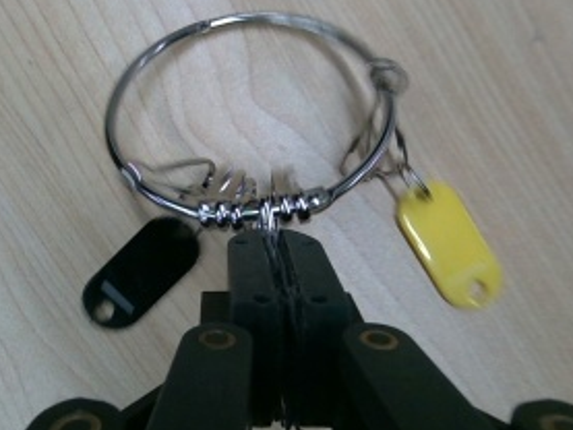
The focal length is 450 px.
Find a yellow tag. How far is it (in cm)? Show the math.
Location: (449, 242)
Endpoints: (414, 188), (485, 305)
Size in pixels = √((485 - 414)² + (305 - 188)²) = 137 px
Actual size ≈ 4.7 cm
Distance = focal length × actual size / size in pixels = 450 × 4.7 / 137 = 15.4 cm
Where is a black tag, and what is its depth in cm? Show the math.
Location: (139, 271)
Endpoints: (93, 320), (188, 225)
Size in pixels = √((188 - 93)² + (320 - 225)²) = 134 px
Actual size ≈ 4.7 cm
Distance = focal length × actual size / size in pixels = 450 × 4.7 / 134 = 15.8 cm
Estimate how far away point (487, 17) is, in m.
0.16
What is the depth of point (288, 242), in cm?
11.4
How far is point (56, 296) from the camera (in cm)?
15.7
